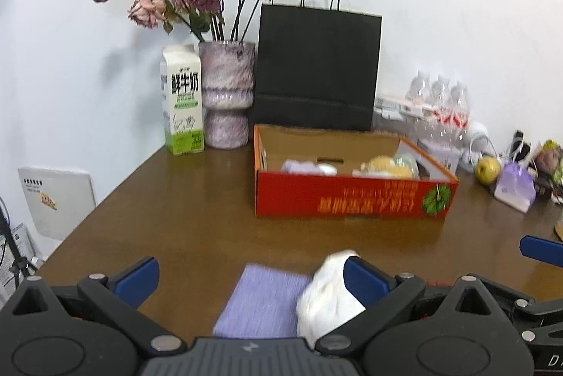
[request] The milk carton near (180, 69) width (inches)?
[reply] 3.2 in.
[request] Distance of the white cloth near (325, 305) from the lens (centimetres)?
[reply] 21.6 cm.
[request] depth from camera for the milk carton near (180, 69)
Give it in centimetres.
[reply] 53.2 cm.
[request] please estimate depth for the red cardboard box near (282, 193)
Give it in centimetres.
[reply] 38.0 cm.
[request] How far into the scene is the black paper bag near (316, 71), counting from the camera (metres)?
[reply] 0.546 m.
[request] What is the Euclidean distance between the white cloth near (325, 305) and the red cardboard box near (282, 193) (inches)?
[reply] 7.4 in.
